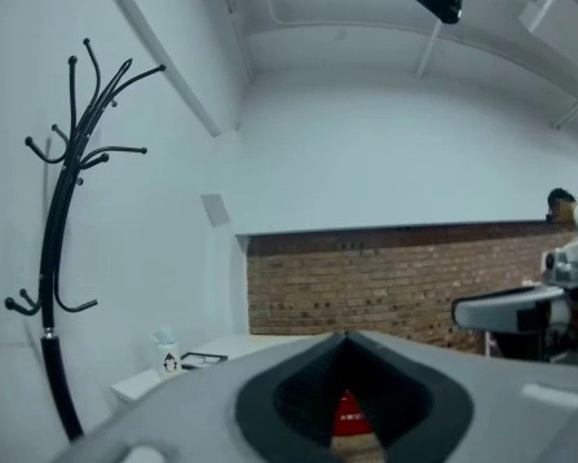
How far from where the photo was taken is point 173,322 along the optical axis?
872 millimetres

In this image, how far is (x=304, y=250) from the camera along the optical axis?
1327mm

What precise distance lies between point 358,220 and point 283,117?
1015 millimetres

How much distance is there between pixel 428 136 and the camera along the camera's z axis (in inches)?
45.47

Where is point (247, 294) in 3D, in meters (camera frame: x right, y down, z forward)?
(-0.296, 0.432, 1.344)

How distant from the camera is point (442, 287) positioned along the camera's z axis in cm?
103.8

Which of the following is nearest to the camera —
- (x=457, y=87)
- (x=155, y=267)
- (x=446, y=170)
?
(x=155, y=267)

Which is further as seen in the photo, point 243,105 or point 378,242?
point 243,105

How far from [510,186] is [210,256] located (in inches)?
90.86

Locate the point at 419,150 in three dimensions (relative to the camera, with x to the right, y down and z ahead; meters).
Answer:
(0.917, -0.607, 1.146)

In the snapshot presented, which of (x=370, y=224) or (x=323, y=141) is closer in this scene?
(x=370, y=224)

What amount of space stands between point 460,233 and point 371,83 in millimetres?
1492

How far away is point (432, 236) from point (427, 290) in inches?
15.57

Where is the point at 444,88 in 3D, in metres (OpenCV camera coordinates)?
(1.383, -1.413, 1.229)

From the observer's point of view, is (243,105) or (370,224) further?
(243,105)

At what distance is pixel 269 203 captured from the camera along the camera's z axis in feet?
4.222

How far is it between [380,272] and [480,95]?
2.142 metres

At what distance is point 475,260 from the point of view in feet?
3.313

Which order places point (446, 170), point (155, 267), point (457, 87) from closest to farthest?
point (155, 267)
point (446, 170)
point (457, 87)

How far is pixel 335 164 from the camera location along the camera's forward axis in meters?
1.252

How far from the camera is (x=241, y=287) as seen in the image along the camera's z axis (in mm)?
1294

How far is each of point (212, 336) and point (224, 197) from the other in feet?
2.808

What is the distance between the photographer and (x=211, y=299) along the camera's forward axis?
1.175m
